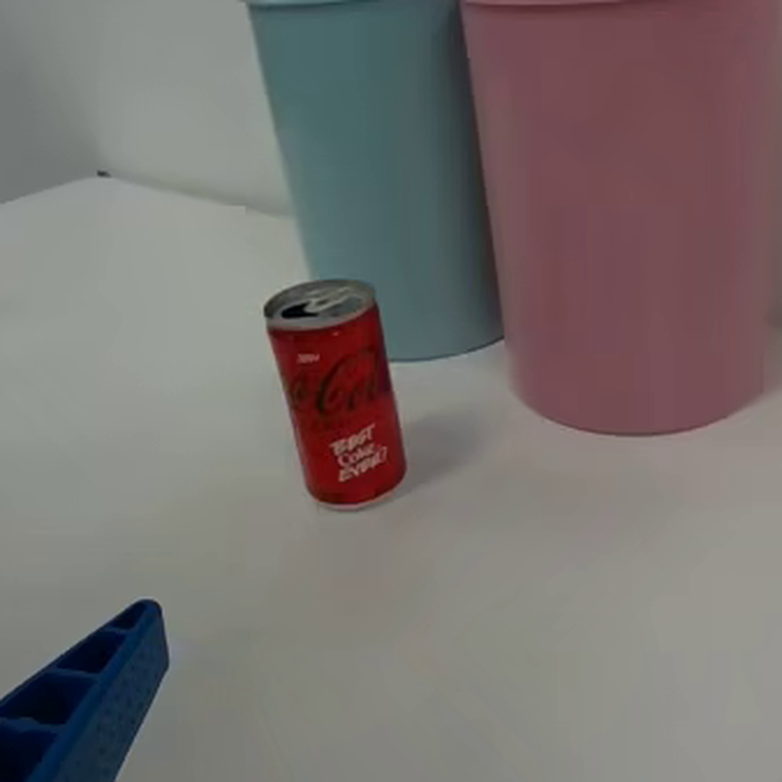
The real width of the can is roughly 5 cm.
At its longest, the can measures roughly 11 cm.
